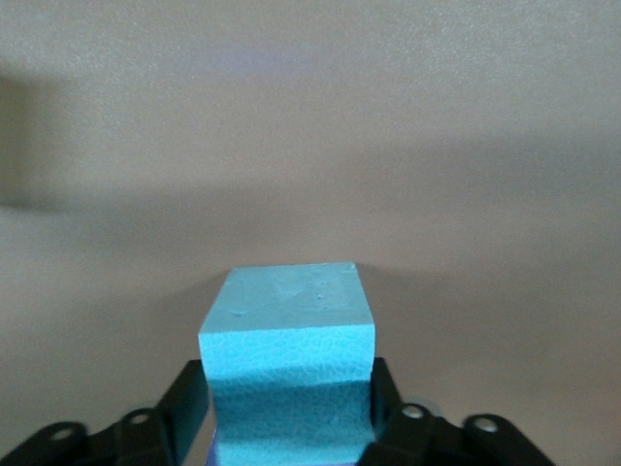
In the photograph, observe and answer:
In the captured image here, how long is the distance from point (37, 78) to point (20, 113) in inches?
0.68

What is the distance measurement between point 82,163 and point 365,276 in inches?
5.50

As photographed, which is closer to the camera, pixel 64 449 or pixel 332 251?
pixel 64 449

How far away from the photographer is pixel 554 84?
16.1 centimetres

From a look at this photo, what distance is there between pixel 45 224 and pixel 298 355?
13.7 cm

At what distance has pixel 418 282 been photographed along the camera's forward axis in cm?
18.6

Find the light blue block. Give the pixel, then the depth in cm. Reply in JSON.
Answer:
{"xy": [286, 320], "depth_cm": 13.1}

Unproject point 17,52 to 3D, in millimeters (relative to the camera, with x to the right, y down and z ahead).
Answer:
(-121, -75, 153)

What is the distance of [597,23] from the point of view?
6.09 inches

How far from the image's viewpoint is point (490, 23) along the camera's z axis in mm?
154

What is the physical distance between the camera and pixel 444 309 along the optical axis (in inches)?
7.49

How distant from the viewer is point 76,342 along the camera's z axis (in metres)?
0.19

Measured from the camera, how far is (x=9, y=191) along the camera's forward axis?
0.556 ft

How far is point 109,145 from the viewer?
16.5cm

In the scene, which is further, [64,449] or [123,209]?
[123,209]

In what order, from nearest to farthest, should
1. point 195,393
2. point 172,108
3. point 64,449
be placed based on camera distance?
point 64,449 < point 195,393 < point 172,108

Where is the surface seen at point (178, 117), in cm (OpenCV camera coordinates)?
(-5.8, -5.0, 16.2)
